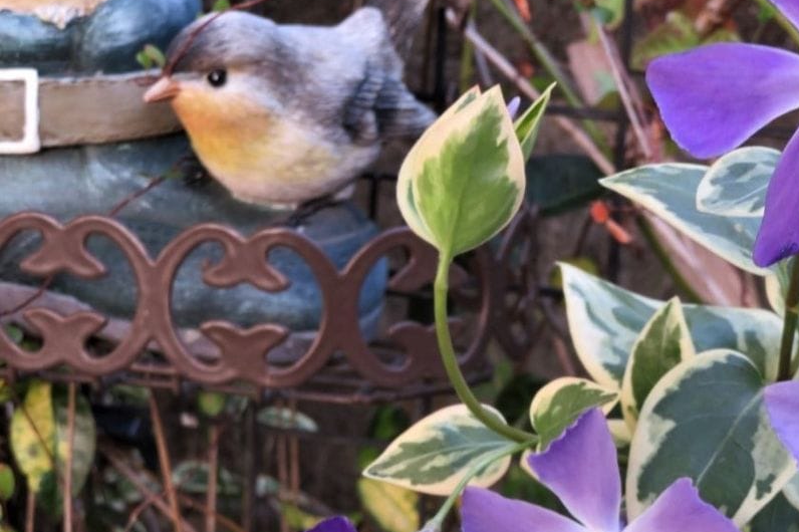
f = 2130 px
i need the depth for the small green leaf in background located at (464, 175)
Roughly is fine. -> Close to 27 centimeters.
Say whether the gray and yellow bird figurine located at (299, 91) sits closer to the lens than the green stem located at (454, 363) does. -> no
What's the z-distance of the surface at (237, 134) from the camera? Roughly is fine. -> The depth is 34 centimeters.
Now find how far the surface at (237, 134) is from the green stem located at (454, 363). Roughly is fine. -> My estimate is 9 centimeters.
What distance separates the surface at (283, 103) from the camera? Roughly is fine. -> 34 centimeters.
